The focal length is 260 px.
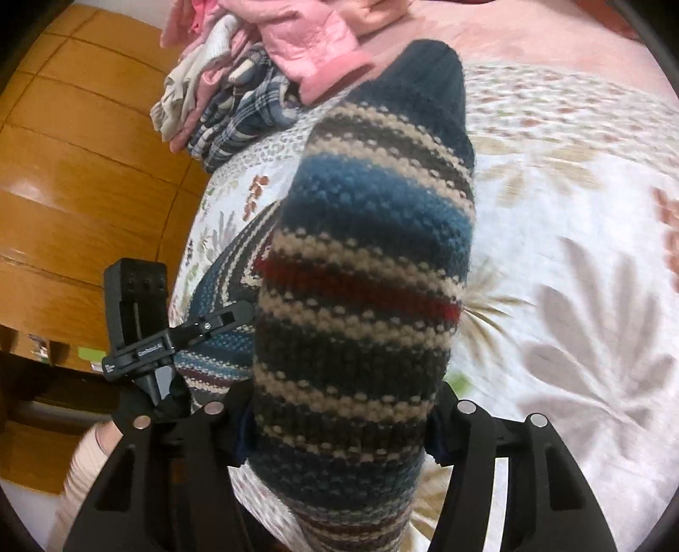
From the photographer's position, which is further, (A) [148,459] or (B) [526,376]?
(B) [526,376]

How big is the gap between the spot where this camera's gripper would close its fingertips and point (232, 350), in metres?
0.085

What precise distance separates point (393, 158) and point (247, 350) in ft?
0.490

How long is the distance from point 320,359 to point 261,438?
4.0 cm

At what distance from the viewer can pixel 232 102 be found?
0.412 meters

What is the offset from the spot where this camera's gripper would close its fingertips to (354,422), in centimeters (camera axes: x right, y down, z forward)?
(0.3, 0.2, -6.1)

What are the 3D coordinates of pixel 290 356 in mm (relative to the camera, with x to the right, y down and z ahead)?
(-14, 19, 72)

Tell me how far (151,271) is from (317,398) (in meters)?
0.241

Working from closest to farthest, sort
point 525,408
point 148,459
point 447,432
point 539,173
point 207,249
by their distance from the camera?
point 148,459, point 447,432, point 525,408, point 539,173, point 207,249

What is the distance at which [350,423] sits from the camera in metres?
0.068

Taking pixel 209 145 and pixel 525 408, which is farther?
pixel 209 145

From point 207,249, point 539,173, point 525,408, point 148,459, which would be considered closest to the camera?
point 148,459

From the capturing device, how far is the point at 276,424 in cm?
7.3

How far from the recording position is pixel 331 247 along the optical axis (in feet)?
0.226

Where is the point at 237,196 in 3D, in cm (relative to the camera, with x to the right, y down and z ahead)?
(-20.7, -18.8, 47.8)

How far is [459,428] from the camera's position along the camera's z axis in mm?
68

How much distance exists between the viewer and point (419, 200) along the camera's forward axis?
69 millimetres

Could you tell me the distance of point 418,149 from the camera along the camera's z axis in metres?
0.069

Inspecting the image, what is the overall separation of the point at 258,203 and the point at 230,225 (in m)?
0.090

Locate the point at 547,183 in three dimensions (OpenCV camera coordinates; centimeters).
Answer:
(18.2, -9.2, 15.8)

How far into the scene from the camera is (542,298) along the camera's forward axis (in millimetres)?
146

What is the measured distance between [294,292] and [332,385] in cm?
2.8

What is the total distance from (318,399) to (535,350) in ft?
0.532

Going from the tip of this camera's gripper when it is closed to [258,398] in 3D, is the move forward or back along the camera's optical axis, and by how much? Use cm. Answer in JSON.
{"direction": "back", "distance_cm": 5.2}

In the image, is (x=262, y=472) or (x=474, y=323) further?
(x=474, y=323)

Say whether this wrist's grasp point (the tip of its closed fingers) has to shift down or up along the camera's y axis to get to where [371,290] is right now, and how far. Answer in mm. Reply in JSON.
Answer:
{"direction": "up", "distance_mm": 36}

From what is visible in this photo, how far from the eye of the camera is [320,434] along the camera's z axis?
0.228ft
